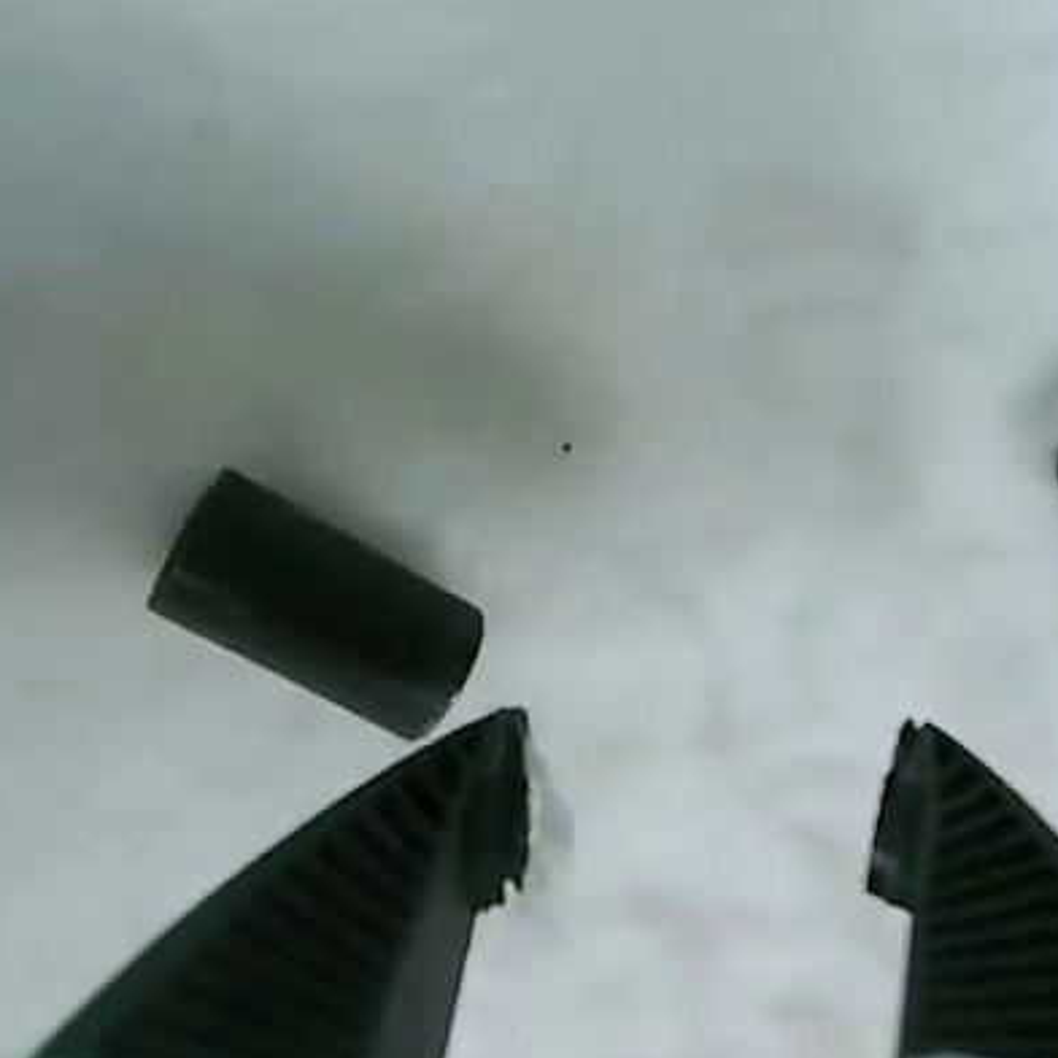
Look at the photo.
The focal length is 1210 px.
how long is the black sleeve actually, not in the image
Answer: Estimated 33 mm.
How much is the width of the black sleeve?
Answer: Around 17 mm, I'd say.
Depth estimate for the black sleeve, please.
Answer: The camera is 127 mm from the black sleeve.
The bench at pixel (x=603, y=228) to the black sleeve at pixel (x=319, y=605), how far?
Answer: Close to 57 mm.
